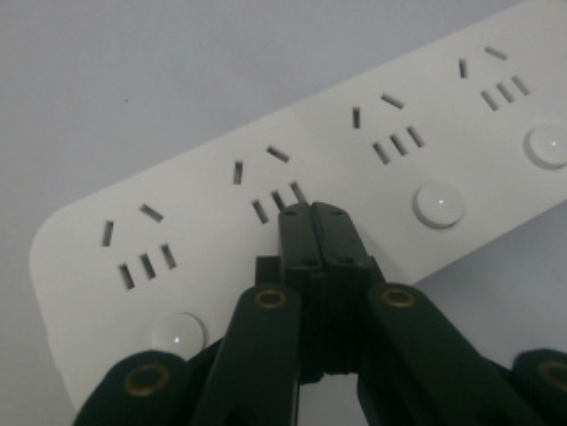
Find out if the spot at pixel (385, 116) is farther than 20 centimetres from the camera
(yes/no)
No.

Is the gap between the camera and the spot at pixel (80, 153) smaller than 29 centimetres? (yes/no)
Yes.

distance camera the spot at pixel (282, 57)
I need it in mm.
The depth is 169 millimetres.

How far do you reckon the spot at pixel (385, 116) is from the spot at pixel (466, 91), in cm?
2.9 centimetres or so.

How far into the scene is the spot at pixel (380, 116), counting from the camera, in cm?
The depth is 12.4 centimetres.

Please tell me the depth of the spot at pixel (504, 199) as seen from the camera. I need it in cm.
About 11.8 centimetres.

